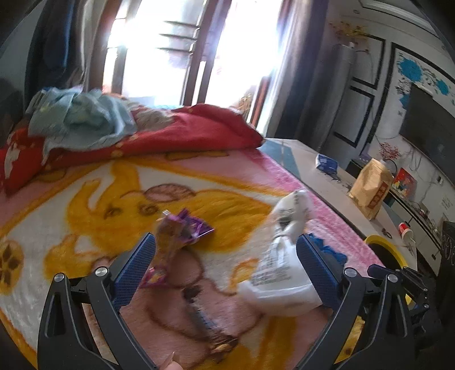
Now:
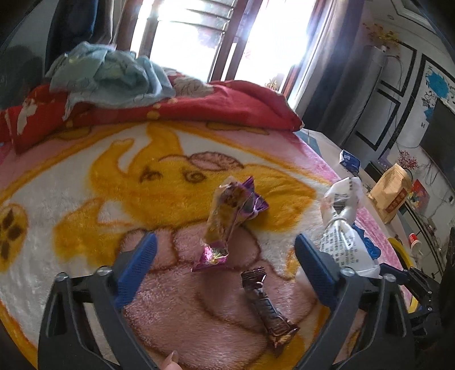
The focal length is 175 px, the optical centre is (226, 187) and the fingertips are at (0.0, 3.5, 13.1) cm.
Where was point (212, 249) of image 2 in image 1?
[156, 270]
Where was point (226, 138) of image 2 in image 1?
[182, 168]
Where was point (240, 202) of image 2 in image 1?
[177, 231]
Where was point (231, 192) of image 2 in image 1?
[166, 223]
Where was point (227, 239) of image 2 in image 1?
[167, 262]
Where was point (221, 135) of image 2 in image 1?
[177, 165]
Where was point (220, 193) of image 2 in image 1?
[157, 225]
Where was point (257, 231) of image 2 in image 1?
[202, 253]
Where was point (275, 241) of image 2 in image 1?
[220, 260]
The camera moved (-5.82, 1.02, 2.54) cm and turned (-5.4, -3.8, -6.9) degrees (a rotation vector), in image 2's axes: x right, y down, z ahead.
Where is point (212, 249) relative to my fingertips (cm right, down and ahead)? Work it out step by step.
In image 1: (156, 270)
Lens distortion: too large to triangulate
Estimated depth ~ 13.1 cm
Right of the camera ~ -1.1 cm
Down from the camera ~ 4.8 cm
From the fingertips = (right, down, depth) - fingertips = (-1.1, 4.8, 13.1) - (0.0, 3.5, 13.1) = (-1.1, 1.3, 0.0) cm
Between the fingers? maybe
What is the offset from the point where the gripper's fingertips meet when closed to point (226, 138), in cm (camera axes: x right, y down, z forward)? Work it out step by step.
In image 1: (182, 168)
Lens distortion: small
Without the rotation = (182, 168) rotated by (5.4, 3.8, 6.9) degrees = (197, 147)
Shift in x = 197 - 226 = -29 px
Pixels from centre = 197 - 226 = -29 px
Depth = (focal length * move right - pixels from centre * move ahead) / shift = (175 * (-5.82) - (-29) * 2.54) / (-29) = (-1018.5 - (-73.66)) / (-29) = -944.84 / (-29) = 32.6 cm
Right of the camera ~ 0.0 cm
Down from the camera ~ -9.3 cm
From the fingertips = (right, down, depth) - fingertips = (0.0, -9.3, 32.6) - (0.0, 3.5, 13.1) = (0.0, -12.8, 19.5) cm
Between the fingers? no
